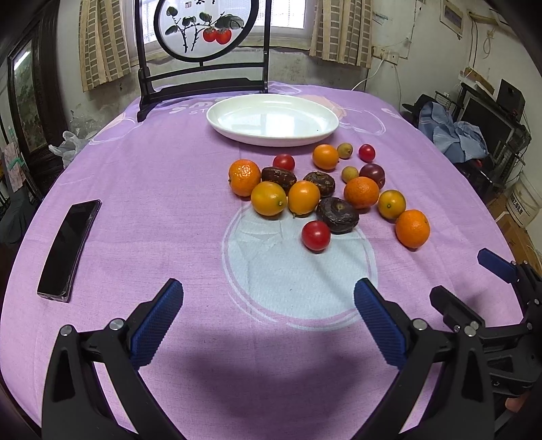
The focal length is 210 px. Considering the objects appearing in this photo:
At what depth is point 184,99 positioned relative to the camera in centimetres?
49.4

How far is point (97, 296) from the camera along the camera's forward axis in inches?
6.02

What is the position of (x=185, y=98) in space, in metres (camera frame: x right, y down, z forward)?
(-0.241, -0.364, 0.494)

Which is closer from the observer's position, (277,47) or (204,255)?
(204,255)

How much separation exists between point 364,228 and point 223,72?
114.0 centimetres

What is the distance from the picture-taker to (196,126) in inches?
14.78

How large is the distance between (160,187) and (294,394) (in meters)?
0.282

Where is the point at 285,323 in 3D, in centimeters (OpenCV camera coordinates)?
(1.4, 8.2, 15.6)

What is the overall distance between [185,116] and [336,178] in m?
0.362

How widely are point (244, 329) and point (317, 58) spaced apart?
4.156 feet

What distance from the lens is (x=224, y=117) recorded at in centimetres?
38.5

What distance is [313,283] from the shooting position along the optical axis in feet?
0.594

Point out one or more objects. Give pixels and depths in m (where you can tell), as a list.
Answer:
- black phone (69, 248)
- empty white oval plate (271, 118): 0.394 m
- round persimmon painting (203, 30)

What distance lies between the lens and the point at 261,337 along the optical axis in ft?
0.487

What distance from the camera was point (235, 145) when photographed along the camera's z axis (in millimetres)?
326

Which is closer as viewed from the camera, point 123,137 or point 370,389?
point 370,389

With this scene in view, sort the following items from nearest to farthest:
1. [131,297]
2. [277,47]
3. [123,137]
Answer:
[131,297] < [123,137] < [277,47]

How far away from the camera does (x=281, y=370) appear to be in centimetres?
13.1
